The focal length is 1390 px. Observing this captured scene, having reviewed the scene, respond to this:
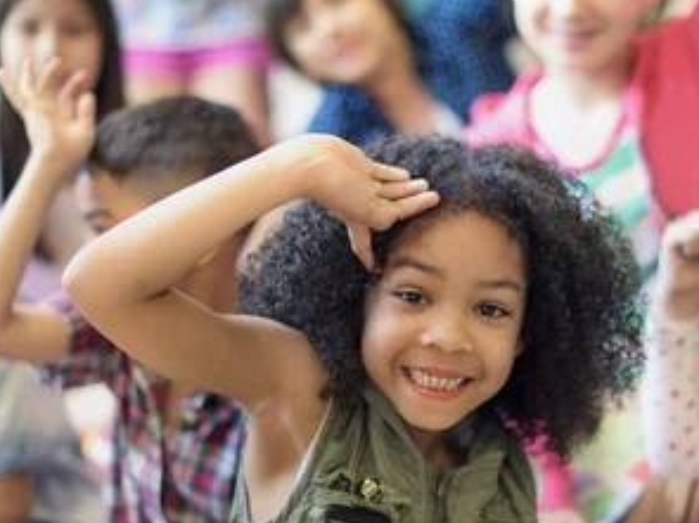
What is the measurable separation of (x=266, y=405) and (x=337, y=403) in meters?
0.06

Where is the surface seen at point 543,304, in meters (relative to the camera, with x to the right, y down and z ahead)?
(0.16, 0.04, 1.16)

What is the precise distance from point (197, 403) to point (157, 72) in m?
1.22

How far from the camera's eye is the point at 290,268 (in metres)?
1.15

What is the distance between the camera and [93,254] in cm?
103

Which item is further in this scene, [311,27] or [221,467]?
[311,27]

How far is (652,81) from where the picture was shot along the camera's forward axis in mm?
1688

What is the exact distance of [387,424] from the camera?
3.72 feet

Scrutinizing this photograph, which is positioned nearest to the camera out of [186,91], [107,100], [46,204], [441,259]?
[441,259]

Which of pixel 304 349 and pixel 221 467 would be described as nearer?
pixel 304 349

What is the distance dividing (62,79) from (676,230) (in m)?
0.96

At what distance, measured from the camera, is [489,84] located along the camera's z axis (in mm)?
2108

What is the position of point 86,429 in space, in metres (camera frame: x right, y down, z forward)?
(-0.37, 0.24, 1.98)

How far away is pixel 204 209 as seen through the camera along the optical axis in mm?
1033

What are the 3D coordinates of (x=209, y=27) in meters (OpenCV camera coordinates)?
(-0.24, -0.41, 2.48)

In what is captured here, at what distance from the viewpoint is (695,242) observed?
132cm

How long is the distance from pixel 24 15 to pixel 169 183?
0.69 meters

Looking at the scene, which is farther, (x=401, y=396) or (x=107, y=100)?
(x=107, y=100)

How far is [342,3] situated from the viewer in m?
2.07

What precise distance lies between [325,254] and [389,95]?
1003 millimetres

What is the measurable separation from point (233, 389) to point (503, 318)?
224 millimetres

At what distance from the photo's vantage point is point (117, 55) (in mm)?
1976

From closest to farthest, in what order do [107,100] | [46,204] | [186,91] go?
[46,204], [107,100], [186,91]
